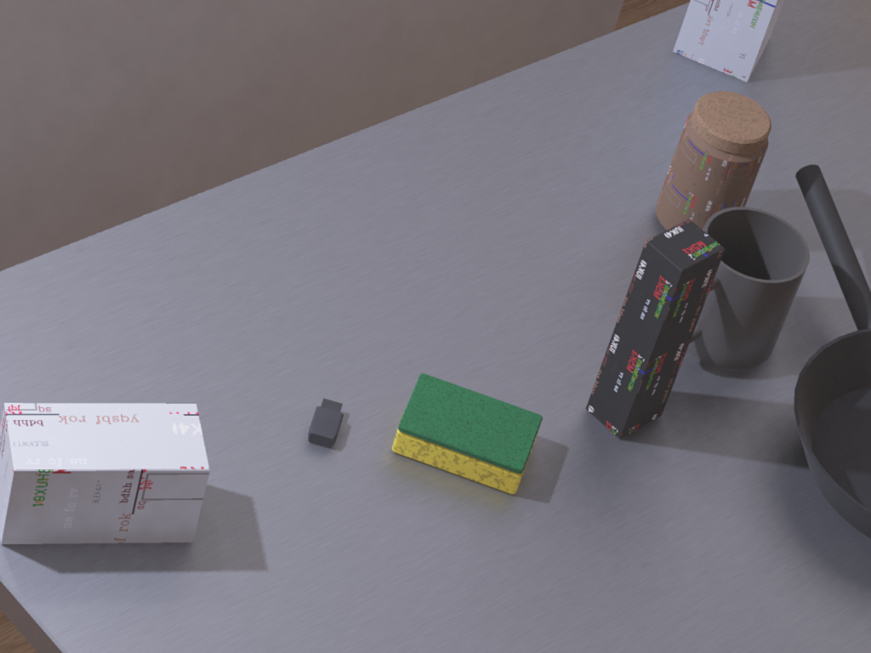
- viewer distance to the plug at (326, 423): 8 feet.
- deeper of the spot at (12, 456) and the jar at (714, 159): The jar at (714, 159).
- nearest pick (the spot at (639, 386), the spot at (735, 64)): The spot at (639, 386).
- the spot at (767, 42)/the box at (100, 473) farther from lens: The spot at (767, 42).
